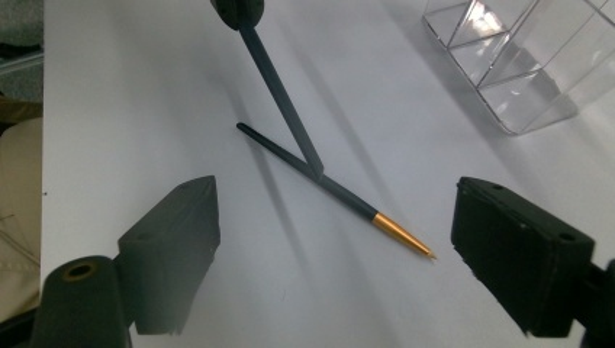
I want to know how far the spot at (604,148) is from the camera. [inches] Tell me briefly. -> The depth at the spot at (604,148) is 8.0 inches.
Give me the range from the camera to the spot at (225,273). [inches] Answer in a sentence. -> Looking through the camera, the spot at (225,273) is about 6.9 inches away.
Is the spot at (443,123) less than 20 inches out from the lens? -> yes
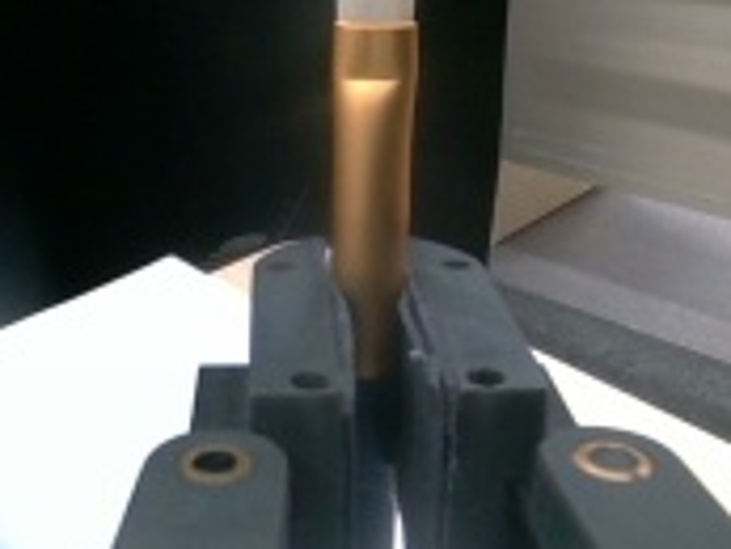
I want to know how far the spot at (492,6) is from the camera. [inches] Tell me briefly. -> The depth at the spot at (492,6) is 48.8 inches.
Give me the range from the camera to the spot at (137,306). [inches] Answer in a sentence. -> Looking through the camera, the spot at (137,306) is about 21.2 inches away.
Is the spot at (678,331) less than 30 inches out from the lens? -> no
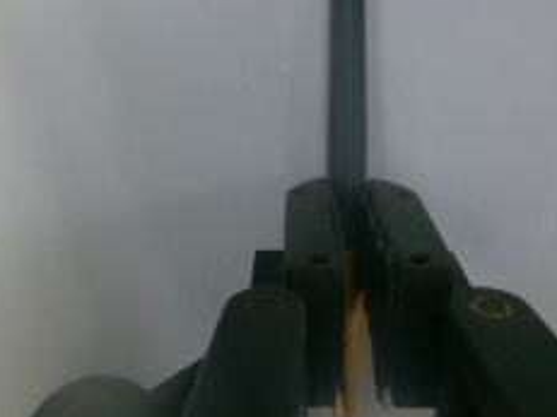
I want to know how far the spot at (242,304) is from the camera. [inches] Tell me briefly. -> The depth at the spot at (242,304) is 2.7 inches.
Give me the range from the camera to the spot at (497,261). [inches] Answer in a sentence. -> Looking through the camera, the spot at (497,261) is about 4.3 inches away.
Is the spot at (394,263) less than 5.6 inches out from the lens? -> yes
